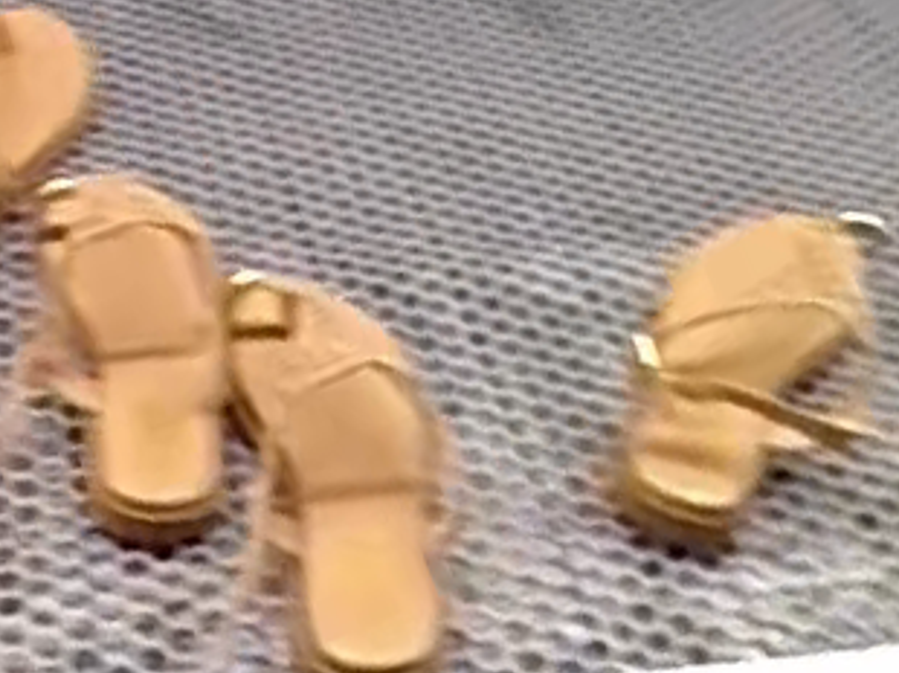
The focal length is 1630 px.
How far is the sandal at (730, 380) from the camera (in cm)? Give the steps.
Opposite edges: (723, 226), (723, 545)
Real size: about 14.2 cm
Size in pixels = 545 - 226 = 319 px
Depth = focal length * real size / size in pixels = 1630 * 14.2 / 319 = 72.6 cm
